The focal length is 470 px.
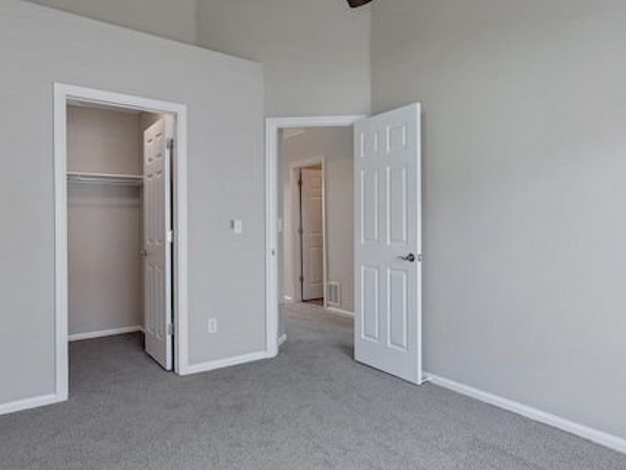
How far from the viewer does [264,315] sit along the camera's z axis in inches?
160

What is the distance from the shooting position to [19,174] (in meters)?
3.11

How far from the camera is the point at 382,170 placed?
138 inches

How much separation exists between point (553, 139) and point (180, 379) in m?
2.99

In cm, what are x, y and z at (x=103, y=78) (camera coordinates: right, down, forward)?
(-139, -106, 336)

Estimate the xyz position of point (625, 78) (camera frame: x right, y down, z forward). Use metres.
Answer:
(1.55, -0.78, 2.17)

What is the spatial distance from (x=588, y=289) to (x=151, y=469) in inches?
92.1

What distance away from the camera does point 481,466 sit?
2.17 metres

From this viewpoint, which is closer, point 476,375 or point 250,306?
point 476,375

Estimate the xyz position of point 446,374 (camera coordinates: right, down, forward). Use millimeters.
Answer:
(938, 966, 3235)

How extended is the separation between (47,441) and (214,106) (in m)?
2.43

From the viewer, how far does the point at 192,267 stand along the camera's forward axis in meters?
3.75

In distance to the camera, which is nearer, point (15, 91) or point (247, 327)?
point (15, 91)

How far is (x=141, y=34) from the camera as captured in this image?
3503 mm

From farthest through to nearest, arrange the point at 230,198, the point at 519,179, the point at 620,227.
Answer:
the point at 230,198 → the point at 519,179 → the point at 620,227

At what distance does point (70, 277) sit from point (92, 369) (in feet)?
4.58

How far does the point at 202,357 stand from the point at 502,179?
2.58 m

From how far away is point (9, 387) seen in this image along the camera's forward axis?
3.10 m

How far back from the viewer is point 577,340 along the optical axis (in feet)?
7.99

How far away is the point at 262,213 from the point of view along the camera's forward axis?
402 cm

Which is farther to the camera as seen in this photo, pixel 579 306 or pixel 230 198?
pixel 230 198

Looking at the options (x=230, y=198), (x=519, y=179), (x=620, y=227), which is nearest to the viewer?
(x=620, y=227)

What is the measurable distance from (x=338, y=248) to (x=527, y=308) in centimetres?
347
